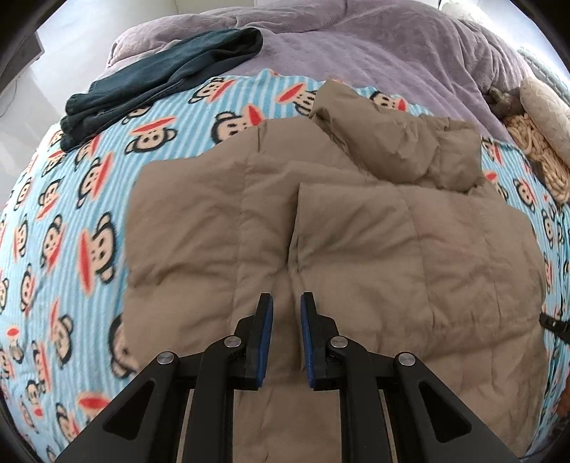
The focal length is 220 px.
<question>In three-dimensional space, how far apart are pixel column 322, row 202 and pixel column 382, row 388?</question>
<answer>Around 118 mm.</answer>
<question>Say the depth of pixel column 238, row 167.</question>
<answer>Around 150 mm.</answer>
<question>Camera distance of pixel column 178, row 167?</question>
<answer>Around 151 mm.</answer>
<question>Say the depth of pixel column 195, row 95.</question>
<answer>Around 265 mm.</answer>
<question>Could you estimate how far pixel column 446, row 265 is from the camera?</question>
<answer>Around 134 mm.</answer>
